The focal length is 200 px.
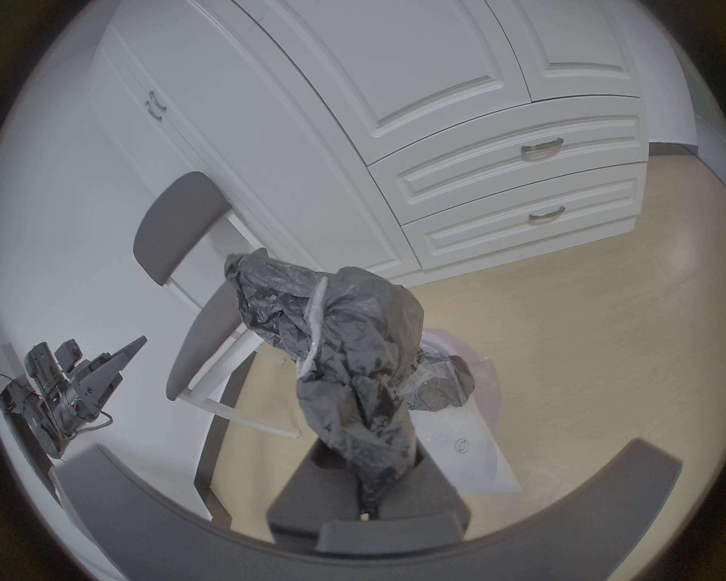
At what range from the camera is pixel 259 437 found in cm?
63.3

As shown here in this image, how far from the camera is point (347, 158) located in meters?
0.407

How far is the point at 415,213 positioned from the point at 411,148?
6.52 inches

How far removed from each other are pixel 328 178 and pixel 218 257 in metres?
0.671

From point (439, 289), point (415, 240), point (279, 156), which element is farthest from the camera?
point (439, 289)

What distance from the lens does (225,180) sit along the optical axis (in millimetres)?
480

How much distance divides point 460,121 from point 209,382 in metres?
0.772

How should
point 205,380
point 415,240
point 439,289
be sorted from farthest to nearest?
point 439,289 > point 415,240 > point 205,380

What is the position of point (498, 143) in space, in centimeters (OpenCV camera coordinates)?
(28.8, -31.4, 30.5)

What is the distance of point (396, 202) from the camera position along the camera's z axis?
47.4cm

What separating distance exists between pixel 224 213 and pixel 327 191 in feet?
1.147

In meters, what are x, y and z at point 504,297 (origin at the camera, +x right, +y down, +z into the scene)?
(0.412, 0.018, 0.497)

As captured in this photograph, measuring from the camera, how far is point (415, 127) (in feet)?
1.075

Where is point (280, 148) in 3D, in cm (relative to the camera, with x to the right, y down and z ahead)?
(-20.7, -35.6, 40.1)

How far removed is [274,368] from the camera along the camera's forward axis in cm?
86.6

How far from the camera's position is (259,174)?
461mm

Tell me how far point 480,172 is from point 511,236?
0.215 meters

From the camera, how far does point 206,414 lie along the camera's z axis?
700mm

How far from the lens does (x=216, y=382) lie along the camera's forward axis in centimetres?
35.1

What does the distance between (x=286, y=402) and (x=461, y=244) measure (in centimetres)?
84.5

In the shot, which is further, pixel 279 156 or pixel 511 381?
pixel 279 156

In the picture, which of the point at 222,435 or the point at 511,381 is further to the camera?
the point at 222,435
